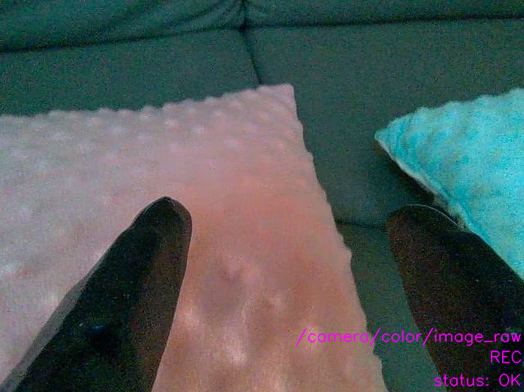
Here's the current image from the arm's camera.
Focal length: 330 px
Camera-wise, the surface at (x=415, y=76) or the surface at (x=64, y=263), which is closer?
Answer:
the surface at (x=64, y=263)
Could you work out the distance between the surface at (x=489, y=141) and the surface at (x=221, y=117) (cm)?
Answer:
around 19.2cm
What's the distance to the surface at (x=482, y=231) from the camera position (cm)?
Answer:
around 22.8cm
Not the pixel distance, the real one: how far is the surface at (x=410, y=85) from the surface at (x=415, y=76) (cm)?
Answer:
around 1.9cm
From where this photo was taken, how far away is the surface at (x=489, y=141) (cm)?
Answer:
around 23.4cm
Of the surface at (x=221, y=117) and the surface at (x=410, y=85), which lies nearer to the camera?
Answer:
the surface at (x=221, y=117)
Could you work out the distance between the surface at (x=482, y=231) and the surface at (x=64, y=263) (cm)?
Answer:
around 25.1cm
